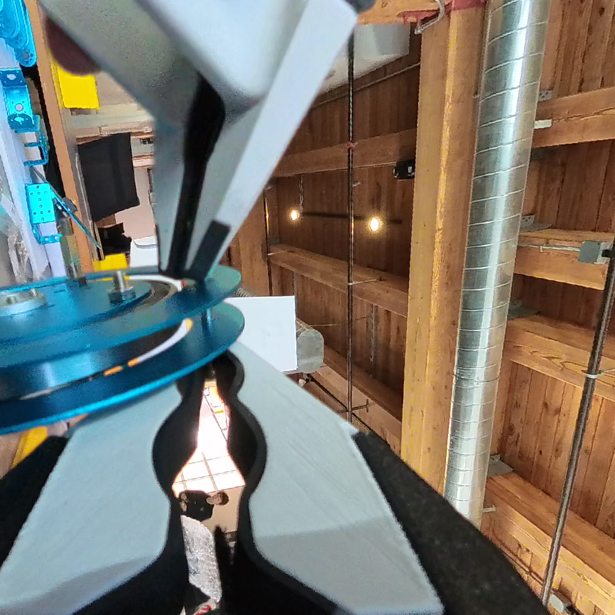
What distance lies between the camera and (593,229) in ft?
10.50

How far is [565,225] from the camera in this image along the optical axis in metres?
3.37

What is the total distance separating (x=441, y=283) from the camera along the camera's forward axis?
3.43 m

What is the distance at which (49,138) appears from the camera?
133.0cm

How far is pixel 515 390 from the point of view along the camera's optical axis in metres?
3.80

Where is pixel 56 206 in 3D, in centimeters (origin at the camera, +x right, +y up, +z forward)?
(-29.3, 11.6, 54.0)

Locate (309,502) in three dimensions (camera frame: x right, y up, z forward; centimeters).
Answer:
(0.0, -3.3, 7.7)

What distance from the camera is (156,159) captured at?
0.465 ft

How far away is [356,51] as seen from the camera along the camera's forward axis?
4523 millimetres

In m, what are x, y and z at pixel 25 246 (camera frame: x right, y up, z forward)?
(-0.267, 0.057, 0.428)

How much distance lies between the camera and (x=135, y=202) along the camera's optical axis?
2535 mm

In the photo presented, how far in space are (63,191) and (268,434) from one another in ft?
4.88

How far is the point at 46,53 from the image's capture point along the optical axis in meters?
1.18
